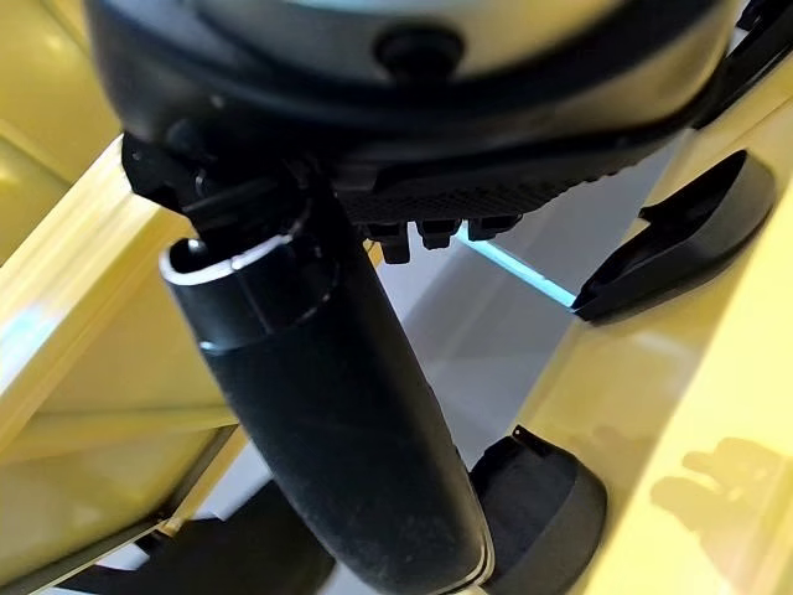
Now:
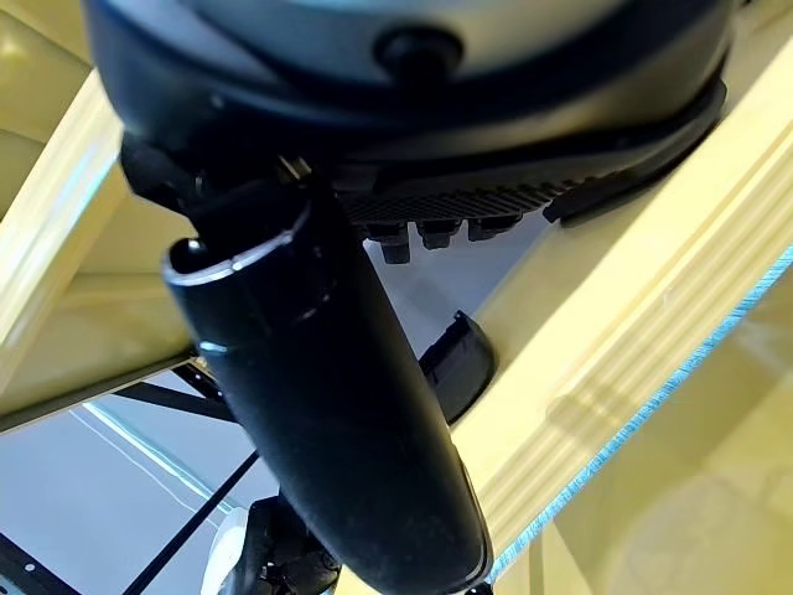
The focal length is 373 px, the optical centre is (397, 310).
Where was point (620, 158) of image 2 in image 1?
on the gripper
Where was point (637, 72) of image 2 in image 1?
on the gripper
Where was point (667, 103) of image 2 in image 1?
on the gripper
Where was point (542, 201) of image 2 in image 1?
on the gripper
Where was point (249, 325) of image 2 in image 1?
on the gripper
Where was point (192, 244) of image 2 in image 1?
on the gripper
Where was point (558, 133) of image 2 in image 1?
on the gripper
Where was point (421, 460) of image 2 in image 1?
on the gripper
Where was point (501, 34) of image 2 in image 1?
on the gripper
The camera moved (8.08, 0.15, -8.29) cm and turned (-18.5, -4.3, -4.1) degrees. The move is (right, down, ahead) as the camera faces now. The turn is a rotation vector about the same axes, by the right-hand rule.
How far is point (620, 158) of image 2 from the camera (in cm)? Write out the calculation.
In image 1: it moves with the camera, so can't triangulate
Depth by eye ≈ 6.1 cm
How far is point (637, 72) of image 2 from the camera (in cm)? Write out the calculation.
In image 1: it moves with the camera, so can't triangulate
Depth by eye ≈ 5.1 cm
